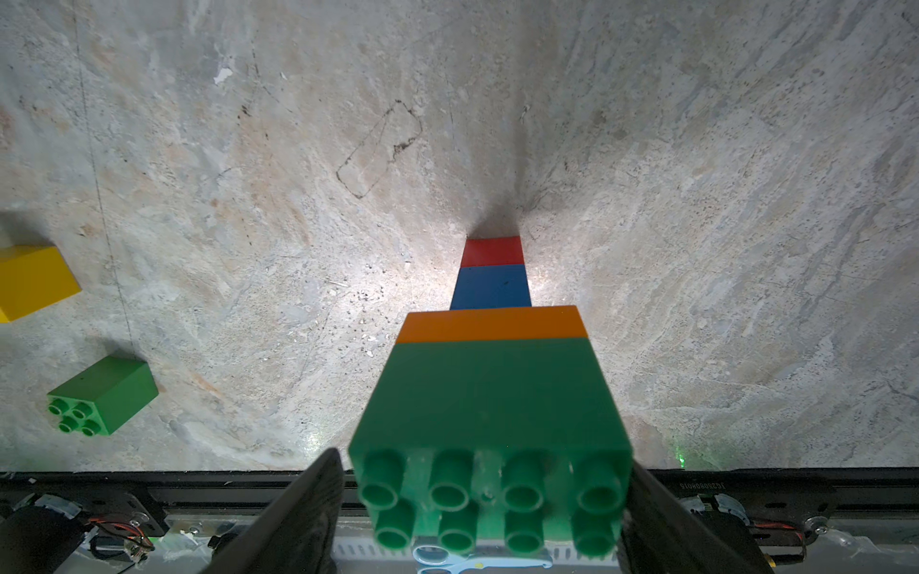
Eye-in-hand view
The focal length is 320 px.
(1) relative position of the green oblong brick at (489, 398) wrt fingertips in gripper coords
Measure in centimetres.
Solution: 0.5 centimeters right, then 2.8 centimeters up, then 0.2 centimeters back
